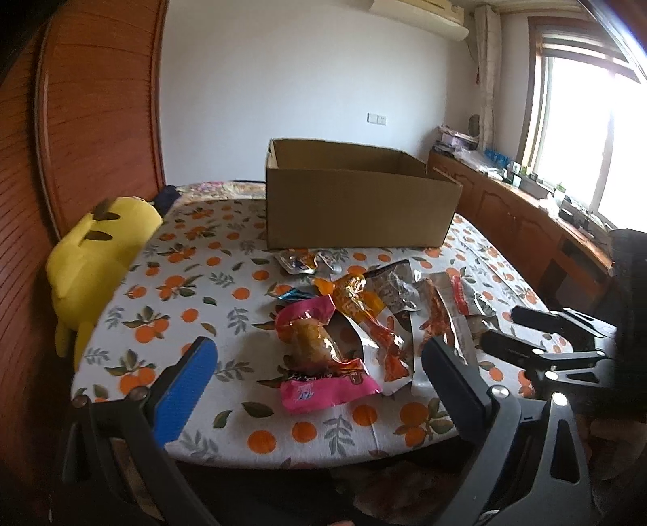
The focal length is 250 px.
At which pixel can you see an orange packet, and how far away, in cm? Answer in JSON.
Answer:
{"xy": [356, 304], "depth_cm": 25.5}

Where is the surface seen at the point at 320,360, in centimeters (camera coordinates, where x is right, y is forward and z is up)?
(-0.1, 19.2, -7.4)

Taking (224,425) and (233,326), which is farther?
(233,326)

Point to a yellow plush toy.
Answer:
(97,259)

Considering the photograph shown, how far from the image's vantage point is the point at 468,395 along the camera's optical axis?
0.217 feet

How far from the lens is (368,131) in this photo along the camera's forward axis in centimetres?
188.1

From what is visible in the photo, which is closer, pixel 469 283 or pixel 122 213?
pixel 469 283

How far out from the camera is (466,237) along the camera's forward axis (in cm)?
46.7

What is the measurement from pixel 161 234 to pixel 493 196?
1801 millimetres

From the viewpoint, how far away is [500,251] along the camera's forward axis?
133.3 centimetres

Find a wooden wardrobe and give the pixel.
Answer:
(81, 121)

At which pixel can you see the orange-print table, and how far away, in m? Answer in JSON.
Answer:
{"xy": [182, 291], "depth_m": 0.267}

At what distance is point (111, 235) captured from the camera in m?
0.425

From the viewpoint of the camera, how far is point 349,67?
151.1 centimetres

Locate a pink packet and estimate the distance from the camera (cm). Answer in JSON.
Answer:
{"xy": [320, 364], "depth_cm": 19.1}

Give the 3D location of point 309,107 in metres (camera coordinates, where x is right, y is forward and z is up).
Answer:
(-0.099, 1.697, 1.303)

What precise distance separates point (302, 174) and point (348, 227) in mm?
104

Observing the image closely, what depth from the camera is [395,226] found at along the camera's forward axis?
36.4 centimetres

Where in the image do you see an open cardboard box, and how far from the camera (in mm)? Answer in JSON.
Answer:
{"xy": [356, 206], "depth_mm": 330}

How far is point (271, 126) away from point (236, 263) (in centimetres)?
185.7

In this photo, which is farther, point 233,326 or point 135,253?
point 135,253

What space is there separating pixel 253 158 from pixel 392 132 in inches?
48.48

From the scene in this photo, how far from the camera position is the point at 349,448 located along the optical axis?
15.3 cm
